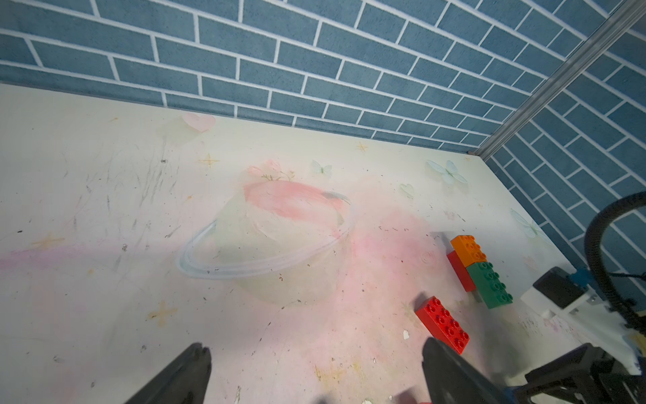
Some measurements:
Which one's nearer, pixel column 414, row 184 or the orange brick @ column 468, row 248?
The orange brick @ column 468, row 248
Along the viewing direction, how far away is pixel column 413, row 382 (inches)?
Around 10.3 in
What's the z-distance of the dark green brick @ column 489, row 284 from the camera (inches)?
Around 13.4 in
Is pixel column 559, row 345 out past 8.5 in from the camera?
Yes
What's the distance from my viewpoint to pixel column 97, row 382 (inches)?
Around 7.2 in
